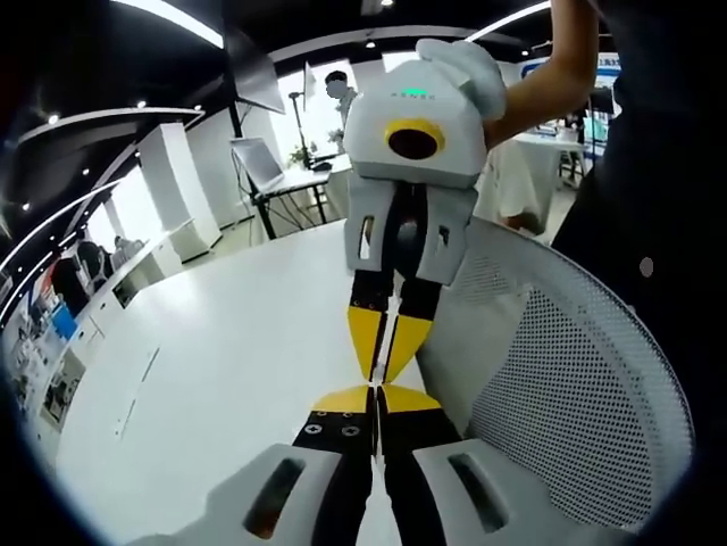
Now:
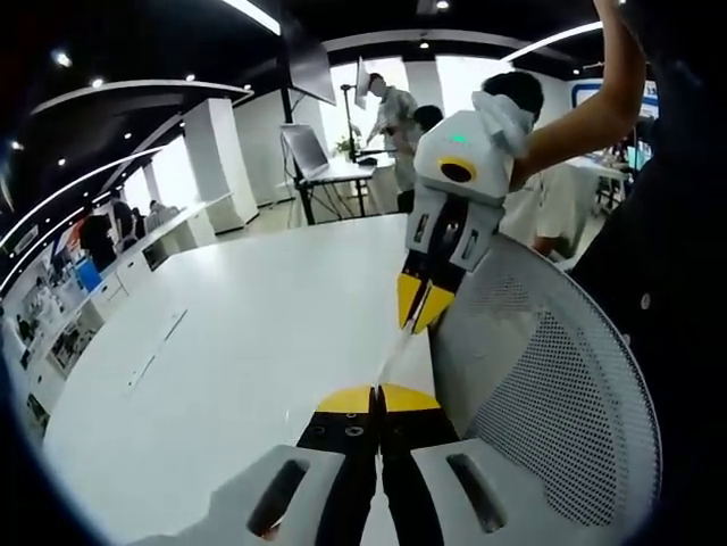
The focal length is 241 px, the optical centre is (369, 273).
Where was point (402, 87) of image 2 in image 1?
[353, 88]
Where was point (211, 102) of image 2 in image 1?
[164, 128]
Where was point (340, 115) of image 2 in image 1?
[290, 124]
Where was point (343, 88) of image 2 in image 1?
[292, 96]
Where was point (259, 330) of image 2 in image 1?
[235, 356]
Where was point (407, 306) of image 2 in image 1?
moved
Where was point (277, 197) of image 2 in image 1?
[238, 216]
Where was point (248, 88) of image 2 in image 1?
[198, 108]
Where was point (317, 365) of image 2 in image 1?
[299, 385]
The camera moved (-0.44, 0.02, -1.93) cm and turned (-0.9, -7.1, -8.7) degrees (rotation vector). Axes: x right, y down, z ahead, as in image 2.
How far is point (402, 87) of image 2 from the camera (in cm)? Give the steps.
Same point in image 1: (353, 88)
Lens distortion: too large to triangulate
Estimated depth ≈ 333.5 cm
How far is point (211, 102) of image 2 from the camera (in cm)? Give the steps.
Same point in image 1: (164, 128)
Lens distortion: too large to triangulate
Estimated depth ≈ 284.9 cm
